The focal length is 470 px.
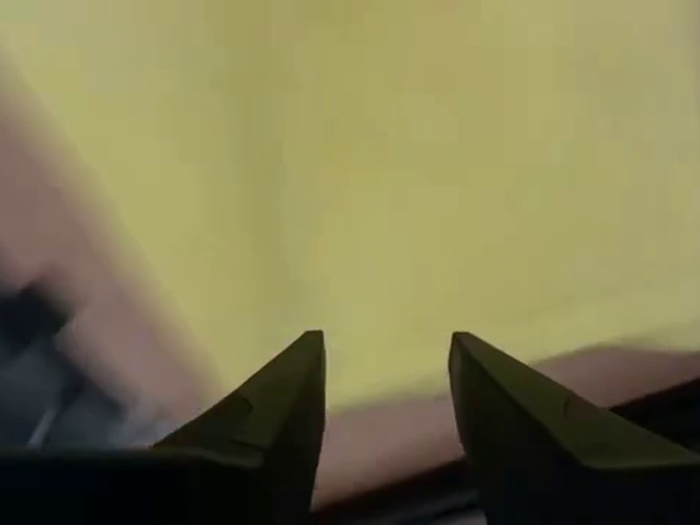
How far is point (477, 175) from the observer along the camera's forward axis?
6.89 inches

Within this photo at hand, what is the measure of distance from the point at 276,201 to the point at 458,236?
74mm

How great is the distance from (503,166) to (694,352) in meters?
0.116

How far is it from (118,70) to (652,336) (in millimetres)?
237

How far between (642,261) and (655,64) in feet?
0.233

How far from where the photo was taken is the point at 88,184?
0.201 meters

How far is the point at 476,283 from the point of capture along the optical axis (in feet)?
0.645

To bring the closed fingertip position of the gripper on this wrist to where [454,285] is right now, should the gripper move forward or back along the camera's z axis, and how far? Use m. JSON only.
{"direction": "forward", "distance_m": 0.089}

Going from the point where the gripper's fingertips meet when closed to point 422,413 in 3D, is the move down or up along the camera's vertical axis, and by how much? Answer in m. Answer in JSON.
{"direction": "down", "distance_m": 0.056}

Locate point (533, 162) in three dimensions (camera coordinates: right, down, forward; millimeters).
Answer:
(65, -36, 170)

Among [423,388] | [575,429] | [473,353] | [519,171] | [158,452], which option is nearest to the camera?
[158,452]

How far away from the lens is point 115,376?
0.836ft

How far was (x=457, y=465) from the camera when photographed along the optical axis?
0.248 m

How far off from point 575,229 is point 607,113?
43 mm

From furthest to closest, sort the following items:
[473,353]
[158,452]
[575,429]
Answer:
[473,353] → [575,429] → [158,452]

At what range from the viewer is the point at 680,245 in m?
0.177

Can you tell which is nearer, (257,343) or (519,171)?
(519,171)

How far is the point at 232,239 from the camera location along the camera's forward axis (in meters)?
0.204

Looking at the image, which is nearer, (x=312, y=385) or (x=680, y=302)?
(x=312, y=385)

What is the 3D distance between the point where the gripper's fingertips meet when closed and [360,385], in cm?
13.0

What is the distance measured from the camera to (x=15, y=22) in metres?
0.173

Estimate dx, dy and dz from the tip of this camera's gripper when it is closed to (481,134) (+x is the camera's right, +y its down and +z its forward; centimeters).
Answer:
(3.8, -6.4, 5.9)

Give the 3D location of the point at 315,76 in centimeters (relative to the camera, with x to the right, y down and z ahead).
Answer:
(-1.2, -6.6, 16.7)

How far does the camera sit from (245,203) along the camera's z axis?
19.5 centimetres

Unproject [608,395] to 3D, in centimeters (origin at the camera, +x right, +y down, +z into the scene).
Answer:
(11.7, 6.0, 21.4)

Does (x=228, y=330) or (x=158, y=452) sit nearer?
(x=158, y=452)
